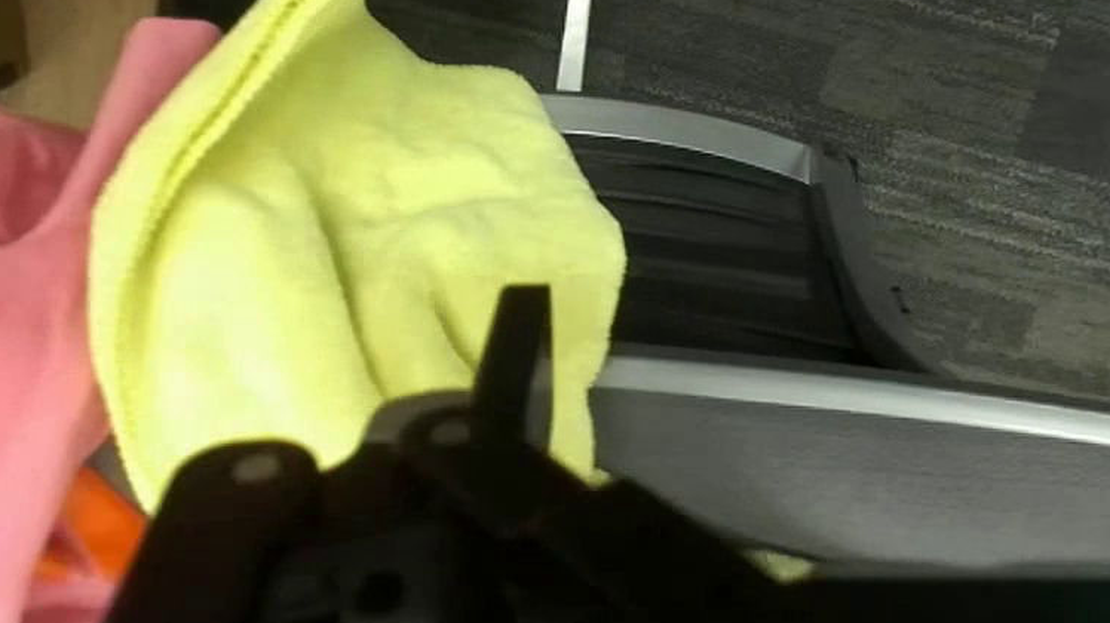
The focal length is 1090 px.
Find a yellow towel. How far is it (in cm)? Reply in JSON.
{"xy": [349, 187], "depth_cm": 28.9}
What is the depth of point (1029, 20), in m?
1.331
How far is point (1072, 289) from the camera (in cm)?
144.4
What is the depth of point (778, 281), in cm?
70.6
